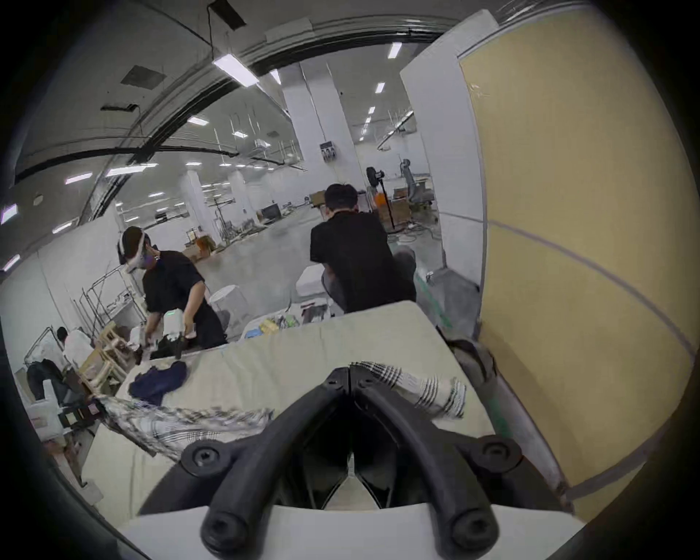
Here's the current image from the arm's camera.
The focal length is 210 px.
estimated depth of the surface at 292,345:
77 cm
estimated depth of the surface at 240,344:
86 cm
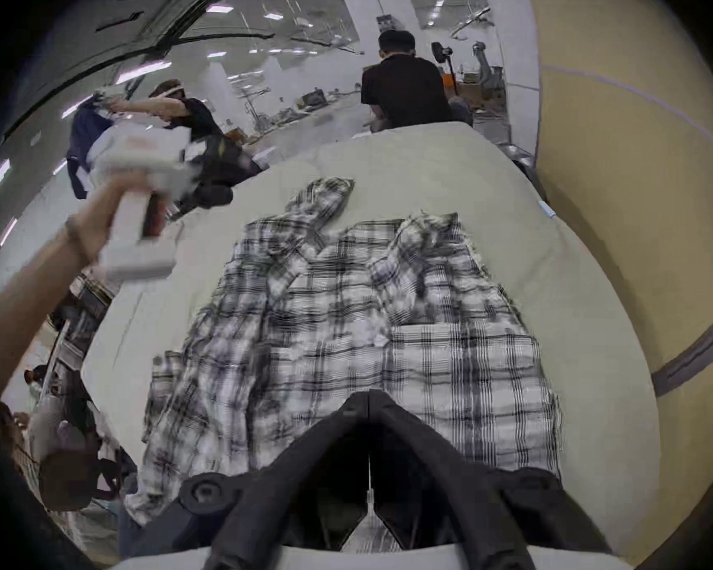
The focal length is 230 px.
estimated depth of the surface at 449,245:
31 cm
estimated depth of the surface at 272,255:
37 cm
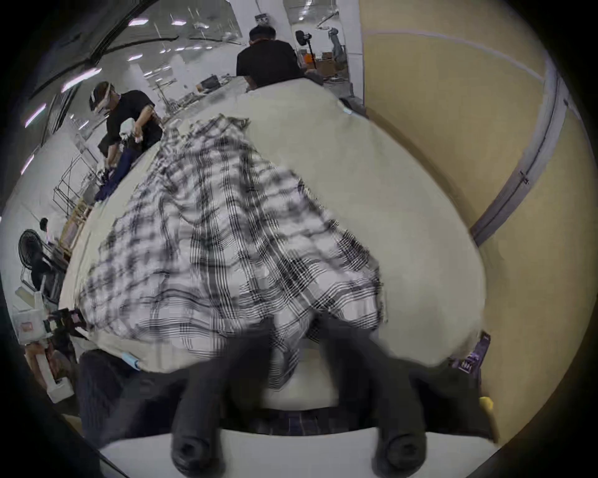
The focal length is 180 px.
estimated depth of the surface at 441,201:
16 cm
estimated depth of the surface at 401,229:
16 cm
